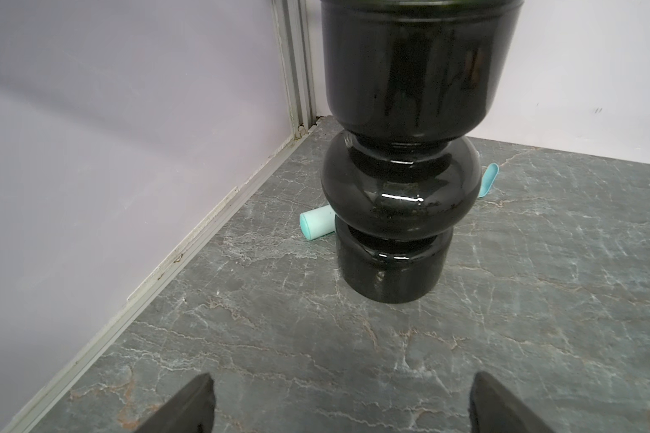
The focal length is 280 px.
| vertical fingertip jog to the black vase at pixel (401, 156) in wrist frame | 5 cm up. |
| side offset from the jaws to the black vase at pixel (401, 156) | 4 cm to the right. |
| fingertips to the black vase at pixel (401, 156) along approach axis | 10 cm. |
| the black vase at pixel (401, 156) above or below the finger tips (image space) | Above. |
